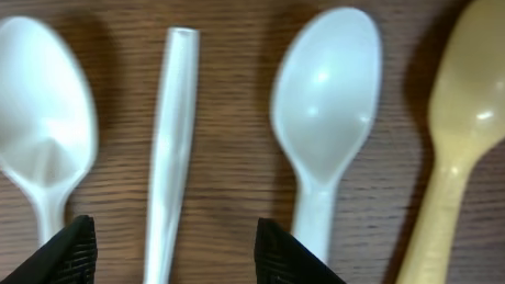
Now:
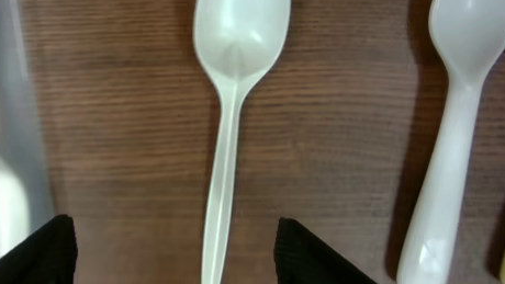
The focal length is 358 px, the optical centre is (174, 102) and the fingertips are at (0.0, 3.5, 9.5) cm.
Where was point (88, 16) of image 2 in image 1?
out of view
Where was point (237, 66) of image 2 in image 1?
[44, 170]
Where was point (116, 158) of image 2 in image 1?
out of view
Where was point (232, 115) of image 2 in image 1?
[49, 220]
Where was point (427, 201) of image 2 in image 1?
out of view
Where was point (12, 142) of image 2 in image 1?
out of view
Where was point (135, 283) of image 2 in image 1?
out of view
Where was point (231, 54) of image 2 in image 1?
[33, 158]
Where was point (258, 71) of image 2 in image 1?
[70, 175]
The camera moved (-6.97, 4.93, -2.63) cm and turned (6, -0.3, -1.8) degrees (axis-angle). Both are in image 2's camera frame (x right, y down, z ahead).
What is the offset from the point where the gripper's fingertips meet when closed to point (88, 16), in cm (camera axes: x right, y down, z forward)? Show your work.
In image 1: out of view, so can't triangulate
Estimated depth: about 15.1 cm
Right of the camera = (x - centre x) * depth / focal length = (88 - 174) * 15.1 / 358 = -3.6 cm
Down from the camera = (y - centre y) * depth / focal length = (16 - 102) * 15.1 / 358 = -3.6 cm
Offset = (right, down, depth) - fingertips = (-3.6, -3.6, 15.1) - (0.0, 3.5, 9.5) = (-3.6, -7.1, 5.6) cm
Between the fingers? no
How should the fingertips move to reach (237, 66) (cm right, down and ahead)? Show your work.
In image 1: (44, 170)
Lens distortion: small
Corrected for the turn = (44, 170) rotated by (-6, 0.3, 1.8) degrees = (40, 205)
Shift in x = 40 - 237 = -197 px
Pixels from centre = 40 - 174 = -134 px
Depth = (focal length * move right - pixels from centre * move ahead) / shift = (358 * (-6.97) - (-134) * (-2.63)) / (-197) = (-2495.26 - 352.42) / (-197) = -2847.68 / (-197) = 14.5 cm
Right of the camera = (x - centre x) * depth / focal length = (237 - 174) * 14.5 / 358 = 2.6 cm
Down from the camera = (y - centre y) * depth / focal length = (66 - 102) * 14.5 / 358 = -1.5 cm
Offset = (right, down, depth) - fingertips = (2.6, -1.5, 14.5) - (0.0, 3.5, 9.5) = (2.6, -5.0, 5.0) cm
Between the fingers? no
